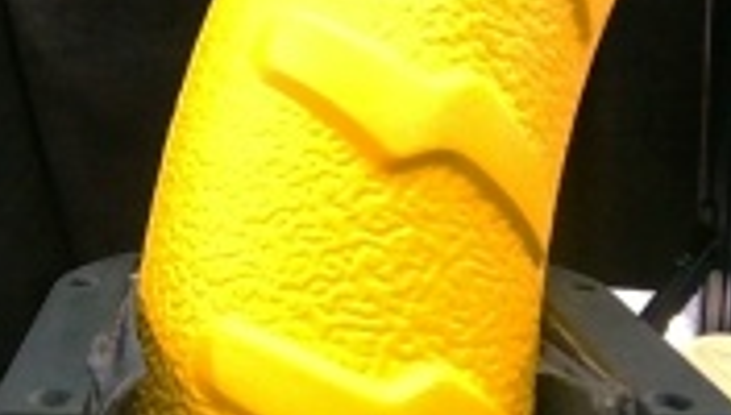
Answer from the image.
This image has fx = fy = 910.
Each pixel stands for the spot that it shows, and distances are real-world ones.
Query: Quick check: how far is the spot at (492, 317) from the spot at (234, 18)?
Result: 1.4 inches
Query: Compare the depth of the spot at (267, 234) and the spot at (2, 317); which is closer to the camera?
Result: the spot at (267, 234)
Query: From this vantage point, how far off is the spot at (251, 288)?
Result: 3.0 inches
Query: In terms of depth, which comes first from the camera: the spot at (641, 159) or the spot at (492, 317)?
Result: the spot at (492, 317)
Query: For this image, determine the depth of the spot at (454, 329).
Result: 3.1 inches
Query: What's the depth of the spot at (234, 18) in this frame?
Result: 3.2 inches
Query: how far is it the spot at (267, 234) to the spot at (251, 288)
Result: 0.2 inches
